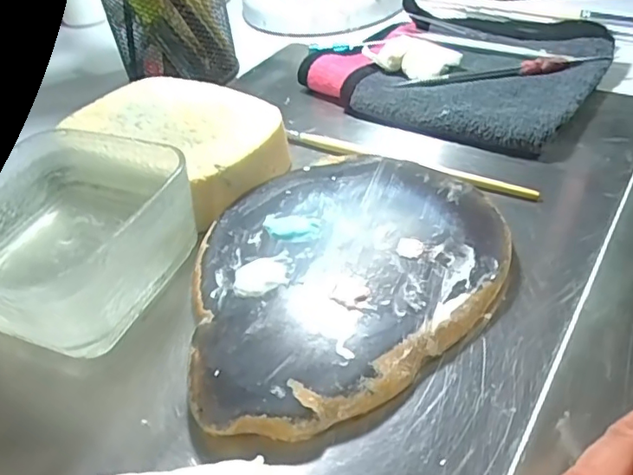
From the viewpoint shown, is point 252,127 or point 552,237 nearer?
point 552,237

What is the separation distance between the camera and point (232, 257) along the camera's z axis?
245 mm

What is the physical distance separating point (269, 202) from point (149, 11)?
0.578ft

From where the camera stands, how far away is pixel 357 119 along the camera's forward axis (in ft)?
1.14

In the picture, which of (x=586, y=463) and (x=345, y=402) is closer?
(x=586, y=463)

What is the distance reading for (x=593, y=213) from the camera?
0.26 m

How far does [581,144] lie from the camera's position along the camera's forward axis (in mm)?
299

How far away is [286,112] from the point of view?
0.38 metres

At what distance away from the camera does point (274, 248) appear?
24.7cm

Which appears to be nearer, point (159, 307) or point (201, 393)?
point (201, 393)

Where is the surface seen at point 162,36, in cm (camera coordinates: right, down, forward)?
(-10.2, -13.2, 37.2)

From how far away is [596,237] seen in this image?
246mm

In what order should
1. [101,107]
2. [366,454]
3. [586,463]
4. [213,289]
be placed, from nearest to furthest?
[586,463] → [366,454] → [213,289] → [101,107]

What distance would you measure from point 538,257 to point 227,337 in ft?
0.44

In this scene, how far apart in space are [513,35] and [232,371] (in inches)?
12.36

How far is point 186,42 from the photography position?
37.9 centimetres

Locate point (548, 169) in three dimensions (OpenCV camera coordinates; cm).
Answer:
(11.7, -3.4, 28.4)

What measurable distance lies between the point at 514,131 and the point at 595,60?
0.325 ft

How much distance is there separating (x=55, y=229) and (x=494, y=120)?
227 mm

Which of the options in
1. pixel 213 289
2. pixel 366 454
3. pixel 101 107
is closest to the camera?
pixel 366 454

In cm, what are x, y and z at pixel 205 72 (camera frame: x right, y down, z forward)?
(-7.8, -11.5, 39.4)

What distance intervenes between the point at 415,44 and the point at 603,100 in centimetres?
11.8

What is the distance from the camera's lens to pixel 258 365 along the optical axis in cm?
20.0
